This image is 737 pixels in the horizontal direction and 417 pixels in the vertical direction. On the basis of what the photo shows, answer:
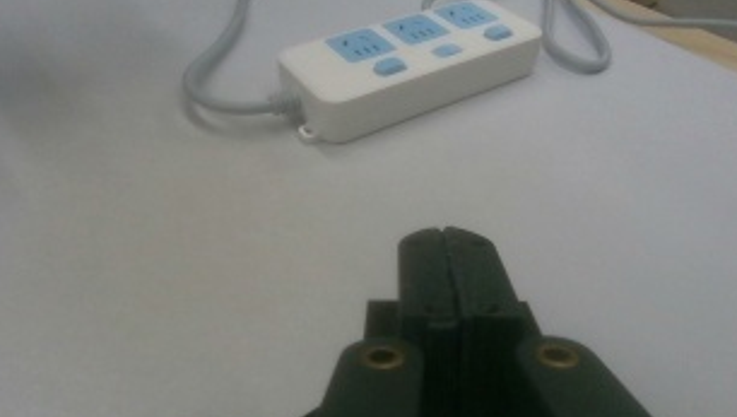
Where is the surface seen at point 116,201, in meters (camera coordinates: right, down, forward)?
(-0.128, -0.003, 0.272)

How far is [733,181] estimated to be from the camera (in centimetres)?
28.3

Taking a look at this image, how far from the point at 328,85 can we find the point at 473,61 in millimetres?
92

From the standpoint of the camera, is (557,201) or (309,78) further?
(309,78)

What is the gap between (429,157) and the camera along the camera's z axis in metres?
0.297

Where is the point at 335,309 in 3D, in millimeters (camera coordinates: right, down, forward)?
(-14, 43, 224)

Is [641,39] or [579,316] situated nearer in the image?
[579,316]

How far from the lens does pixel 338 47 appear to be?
1.077 feet

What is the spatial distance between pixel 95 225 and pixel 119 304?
0.176 feet

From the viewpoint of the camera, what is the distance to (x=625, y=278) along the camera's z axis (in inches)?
9.23

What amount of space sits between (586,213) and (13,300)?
269 mm

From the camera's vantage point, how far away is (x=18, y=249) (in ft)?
0.817

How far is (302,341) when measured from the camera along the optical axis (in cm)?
21.3

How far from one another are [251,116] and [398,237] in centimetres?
13.1

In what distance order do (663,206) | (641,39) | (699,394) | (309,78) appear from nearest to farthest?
(699,394) < (663,206) < (309,78) < (641,39)

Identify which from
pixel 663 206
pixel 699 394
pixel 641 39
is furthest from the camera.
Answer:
pixel 641 39

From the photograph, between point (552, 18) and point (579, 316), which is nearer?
point (579, 316)

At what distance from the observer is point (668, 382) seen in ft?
0.647

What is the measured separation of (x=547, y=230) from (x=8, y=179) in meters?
0.281

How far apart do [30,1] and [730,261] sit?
1.711 feet

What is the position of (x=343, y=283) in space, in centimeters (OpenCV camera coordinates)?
(-1.1, 3.4, 23.4)

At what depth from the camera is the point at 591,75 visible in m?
0.362

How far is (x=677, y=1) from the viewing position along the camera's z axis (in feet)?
6.558
